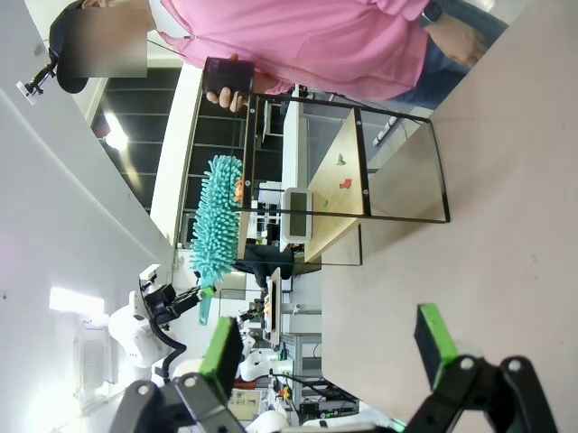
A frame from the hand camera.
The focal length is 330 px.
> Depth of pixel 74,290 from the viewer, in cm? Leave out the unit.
262.6
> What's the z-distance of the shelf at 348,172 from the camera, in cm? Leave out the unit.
55.1
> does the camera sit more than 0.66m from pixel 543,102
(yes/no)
No.
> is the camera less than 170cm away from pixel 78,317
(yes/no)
No.
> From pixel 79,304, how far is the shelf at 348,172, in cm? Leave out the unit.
312.1
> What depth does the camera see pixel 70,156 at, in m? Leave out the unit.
2.417
